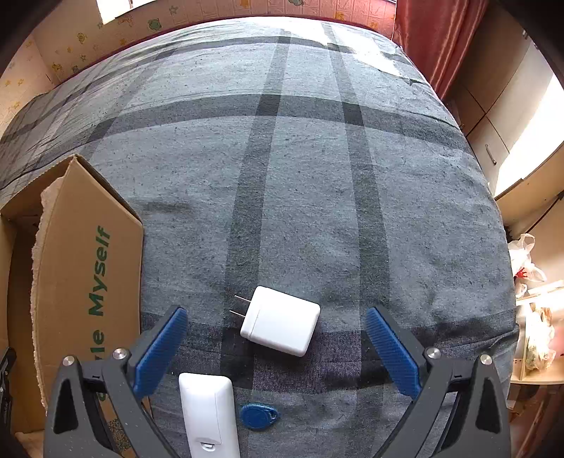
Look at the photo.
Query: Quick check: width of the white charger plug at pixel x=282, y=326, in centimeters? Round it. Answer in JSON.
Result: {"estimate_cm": 5}
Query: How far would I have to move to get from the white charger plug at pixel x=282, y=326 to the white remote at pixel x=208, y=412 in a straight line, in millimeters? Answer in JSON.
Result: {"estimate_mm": 96}
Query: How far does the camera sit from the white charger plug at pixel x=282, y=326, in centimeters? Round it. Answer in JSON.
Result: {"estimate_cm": 15}
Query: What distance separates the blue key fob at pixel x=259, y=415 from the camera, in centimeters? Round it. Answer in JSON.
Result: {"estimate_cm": 14}
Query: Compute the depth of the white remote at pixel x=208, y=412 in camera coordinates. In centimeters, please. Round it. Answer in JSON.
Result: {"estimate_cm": 13}
